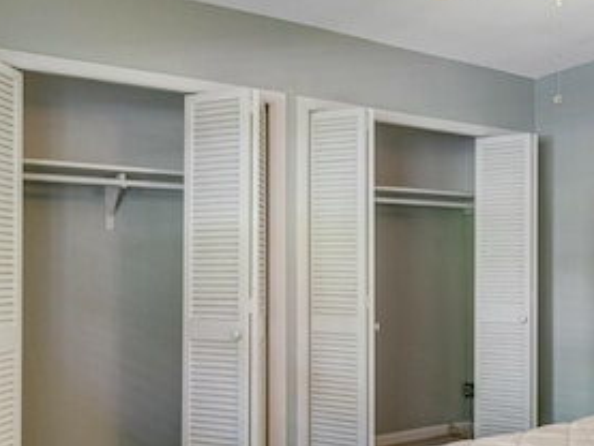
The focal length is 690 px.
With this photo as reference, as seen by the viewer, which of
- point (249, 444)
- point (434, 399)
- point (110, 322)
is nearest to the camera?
point (249, 444)

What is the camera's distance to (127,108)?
155 inches

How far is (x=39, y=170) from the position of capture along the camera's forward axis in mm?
3735

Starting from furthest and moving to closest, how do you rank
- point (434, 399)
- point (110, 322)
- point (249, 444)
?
1. point (434, 399)
2. point (110, 322)
3. point (249, 444)

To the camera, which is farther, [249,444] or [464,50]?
[464,50]

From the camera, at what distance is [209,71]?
3496 millimetres

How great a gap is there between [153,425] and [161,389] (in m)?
0.20

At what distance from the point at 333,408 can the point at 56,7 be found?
2.25 m

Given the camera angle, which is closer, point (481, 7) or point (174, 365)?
point (481, 7)

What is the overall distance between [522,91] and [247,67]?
1.92 meters

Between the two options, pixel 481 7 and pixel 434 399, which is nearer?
pixel 481 7

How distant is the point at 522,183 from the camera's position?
4.10 m

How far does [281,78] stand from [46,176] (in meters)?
1.25

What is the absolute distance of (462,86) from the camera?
13.8 ft

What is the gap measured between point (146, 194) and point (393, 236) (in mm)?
1586

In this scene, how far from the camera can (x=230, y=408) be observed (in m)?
3.31

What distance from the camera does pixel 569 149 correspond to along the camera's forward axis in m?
4.22

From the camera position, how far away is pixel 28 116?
371cm

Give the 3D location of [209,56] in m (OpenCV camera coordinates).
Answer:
(-0.41, -0.80, 3.50)

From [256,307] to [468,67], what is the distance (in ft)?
6.73

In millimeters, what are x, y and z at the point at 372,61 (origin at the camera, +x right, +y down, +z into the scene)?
(437, -904, 3911)

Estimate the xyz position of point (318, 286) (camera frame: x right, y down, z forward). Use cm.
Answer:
(12, 33, 361)

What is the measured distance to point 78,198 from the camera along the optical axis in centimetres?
384
